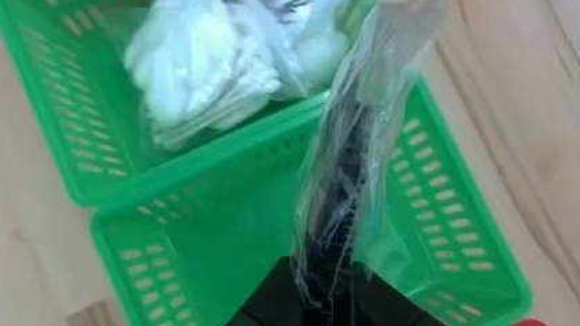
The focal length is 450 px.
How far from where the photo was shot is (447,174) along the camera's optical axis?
0.642ft

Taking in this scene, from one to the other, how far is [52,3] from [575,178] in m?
0.29

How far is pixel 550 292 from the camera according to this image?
0.24 meters

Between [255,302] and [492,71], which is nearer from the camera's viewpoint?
[255,302]

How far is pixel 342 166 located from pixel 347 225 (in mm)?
11

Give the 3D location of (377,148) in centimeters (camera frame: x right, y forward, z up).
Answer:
(1.6, 8.4, 0.3)

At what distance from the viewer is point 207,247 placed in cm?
23.1

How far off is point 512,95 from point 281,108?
5.54 inches

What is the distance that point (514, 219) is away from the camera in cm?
24.3

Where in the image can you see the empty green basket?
(250, 271)

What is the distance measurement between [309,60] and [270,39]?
0.061ft

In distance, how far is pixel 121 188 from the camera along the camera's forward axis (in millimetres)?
179

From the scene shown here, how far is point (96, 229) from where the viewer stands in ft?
0.58

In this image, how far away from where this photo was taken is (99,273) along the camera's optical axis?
0.748 ft

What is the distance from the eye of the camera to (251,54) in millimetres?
192

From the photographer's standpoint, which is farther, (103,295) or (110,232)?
(103,295)

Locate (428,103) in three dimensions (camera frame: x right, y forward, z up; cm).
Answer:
(5.8, 19.1, 2.5)

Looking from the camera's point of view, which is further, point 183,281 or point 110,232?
point 183,281
